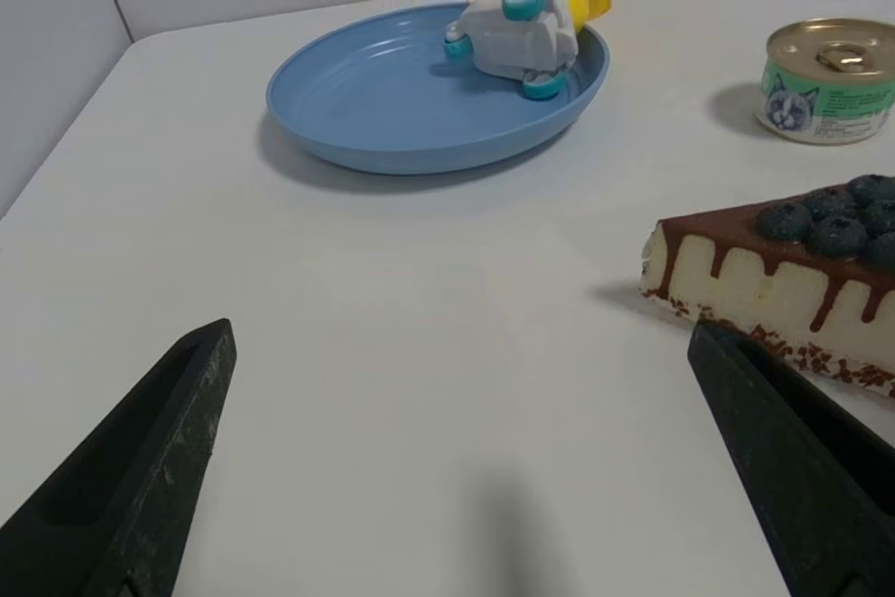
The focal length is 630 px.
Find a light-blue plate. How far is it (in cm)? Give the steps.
Location: (393, 109)
Opposite edges: (270, 112), (609, 64)
Size in the image = √((609 - 270)² + (112 - 64)²) = 342 px
True size ≈ 19.3 cm
Depth = focal length · true size / size in the image = 630 · 19.3 / 342 = 35.6 cm
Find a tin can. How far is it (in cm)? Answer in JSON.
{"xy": [839, 64], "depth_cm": 28.8}
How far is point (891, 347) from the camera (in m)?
0.188
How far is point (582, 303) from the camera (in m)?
0.248
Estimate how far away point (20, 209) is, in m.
0.366
